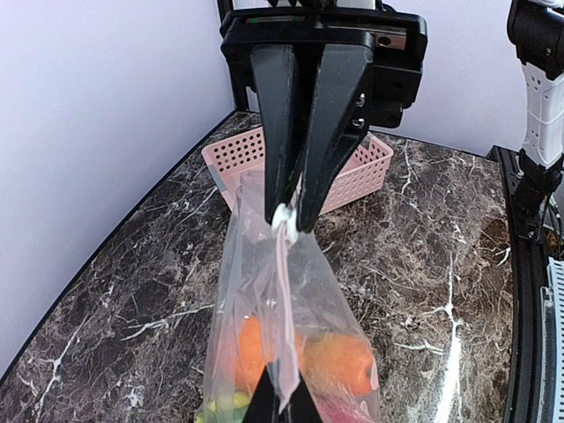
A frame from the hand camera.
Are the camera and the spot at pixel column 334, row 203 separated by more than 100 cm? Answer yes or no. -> no
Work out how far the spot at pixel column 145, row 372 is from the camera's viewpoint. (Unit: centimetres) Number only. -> 35
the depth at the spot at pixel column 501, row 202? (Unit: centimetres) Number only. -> 49
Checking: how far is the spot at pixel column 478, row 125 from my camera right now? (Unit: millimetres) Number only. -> 608
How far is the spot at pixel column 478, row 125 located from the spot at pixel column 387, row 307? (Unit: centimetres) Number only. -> 54
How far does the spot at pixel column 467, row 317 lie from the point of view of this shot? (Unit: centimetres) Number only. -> 35
